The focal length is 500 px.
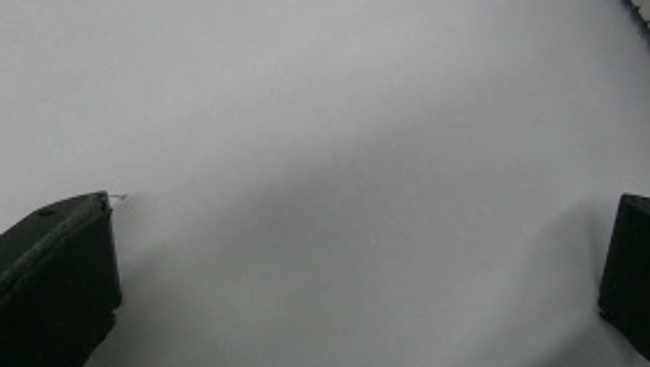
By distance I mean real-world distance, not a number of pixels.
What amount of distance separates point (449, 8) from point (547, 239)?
0.198 ft

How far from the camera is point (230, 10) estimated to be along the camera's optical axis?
0.134 metres

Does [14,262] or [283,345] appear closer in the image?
[14,262]

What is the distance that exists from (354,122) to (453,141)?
20 mm

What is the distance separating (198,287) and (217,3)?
8.2 centimetres

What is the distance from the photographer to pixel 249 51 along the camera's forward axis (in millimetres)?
111

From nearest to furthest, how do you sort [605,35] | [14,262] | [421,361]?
[14,262] → [421,361] → [605,35]

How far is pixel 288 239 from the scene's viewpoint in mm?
93

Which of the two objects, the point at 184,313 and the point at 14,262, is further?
the point at 184,313

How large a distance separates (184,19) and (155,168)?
5.4cm

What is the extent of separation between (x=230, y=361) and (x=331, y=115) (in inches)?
2.01

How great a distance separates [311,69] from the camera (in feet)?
0.357

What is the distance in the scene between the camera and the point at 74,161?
9.7cm

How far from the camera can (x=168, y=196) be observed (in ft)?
0.314

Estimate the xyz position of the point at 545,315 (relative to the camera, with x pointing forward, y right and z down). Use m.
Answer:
(0.090, 0.039, 0.024)

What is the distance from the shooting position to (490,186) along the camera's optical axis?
0.324 feet

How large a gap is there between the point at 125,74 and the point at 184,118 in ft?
0.059

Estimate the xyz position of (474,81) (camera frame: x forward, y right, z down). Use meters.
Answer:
(0.108, 0.032, -0.022)

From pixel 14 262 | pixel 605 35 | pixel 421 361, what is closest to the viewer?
pixel 14 262

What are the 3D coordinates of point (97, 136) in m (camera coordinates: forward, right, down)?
(0.099, -0.046, -0.010)

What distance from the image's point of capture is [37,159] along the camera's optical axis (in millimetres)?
97

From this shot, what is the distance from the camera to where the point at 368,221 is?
9.5cm

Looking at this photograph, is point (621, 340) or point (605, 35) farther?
point (605, 35)
